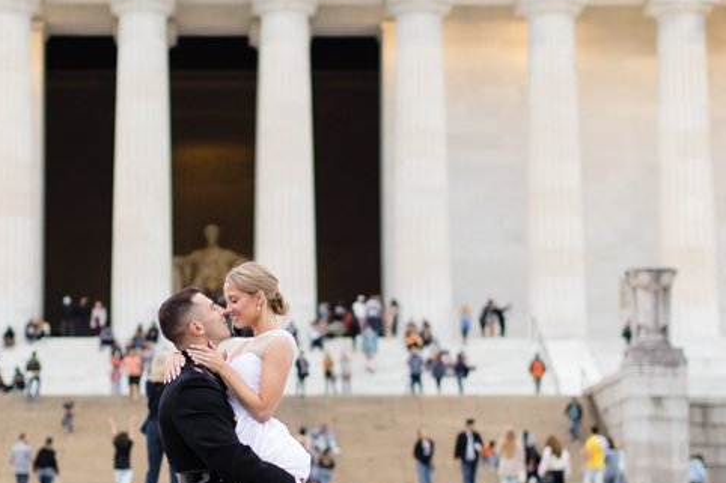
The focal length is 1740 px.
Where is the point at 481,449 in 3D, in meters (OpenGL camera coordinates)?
(2.55, -4.49, -37.72)

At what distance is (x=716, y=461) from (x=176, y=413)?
117 ft

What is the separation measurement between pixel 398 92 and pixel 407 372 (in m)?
10.6

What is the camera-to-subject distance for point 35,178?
5799 cm

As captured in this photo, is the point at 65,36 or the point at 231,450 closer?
the point at 231,450

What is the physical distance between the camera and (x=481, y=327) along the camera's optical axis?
2322 inches

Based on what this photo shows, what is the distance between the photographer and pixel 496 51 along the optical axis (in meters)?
63.1

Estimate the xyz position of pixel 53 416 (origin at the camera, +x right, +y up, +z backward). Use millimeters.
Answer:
(-7601, -4286, -42336)

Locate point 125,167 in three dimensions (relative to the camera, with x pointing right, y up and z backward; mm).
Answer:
(-7675, 2399, -56268)

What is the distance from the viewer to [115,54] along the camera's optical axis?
6702cm

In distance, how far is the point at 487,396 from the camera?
147 feet

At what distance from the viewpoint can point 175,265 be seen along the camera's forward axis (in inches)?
2800

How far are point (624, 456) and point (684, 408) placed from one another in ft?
6.08

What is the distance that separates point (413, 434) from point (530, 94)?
63.9 feet

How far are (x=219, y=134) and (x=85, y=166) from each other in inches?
236

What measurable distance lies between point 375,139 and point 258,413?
63.1 m

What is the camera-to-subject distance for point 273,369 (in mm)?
9497

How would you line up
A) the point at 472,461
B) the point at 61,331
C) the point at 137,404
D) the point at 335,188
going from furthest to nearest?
the point at 335,188, the point at 61,331, the point at 137,404, the point at 472,461

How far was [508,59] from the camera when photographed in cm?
6321

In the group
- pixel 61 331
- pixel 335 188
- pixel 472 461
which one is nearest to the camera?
pixel 472 461

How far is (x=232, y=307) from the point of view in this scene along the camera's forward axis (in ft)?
31.9

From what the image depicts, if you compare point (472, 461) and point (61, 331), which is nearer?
point (472, 461)

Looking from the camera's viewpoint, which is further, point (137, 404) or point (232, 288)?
point (137, 404)
